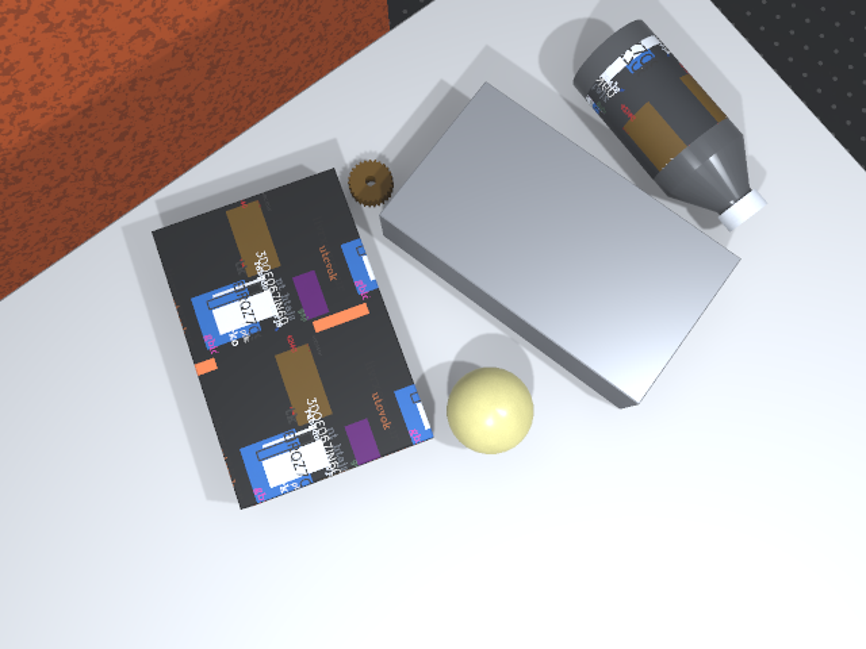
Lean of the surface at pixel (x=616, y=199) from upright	90°
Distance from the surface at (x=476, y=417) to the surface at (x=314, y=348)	11 cm
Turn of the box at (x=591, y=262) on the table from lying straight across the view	37°
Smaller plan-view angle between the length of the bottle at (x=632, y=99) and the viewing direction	38°
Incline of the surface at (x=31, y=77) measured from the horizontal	90°
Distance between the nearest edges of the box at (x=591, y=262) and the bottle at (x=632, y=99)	2 cm
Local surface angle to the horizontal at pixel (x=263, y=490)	1°
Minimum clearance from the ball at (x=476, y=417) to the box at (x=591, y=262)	3 cm
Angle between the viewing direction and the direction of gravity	10°
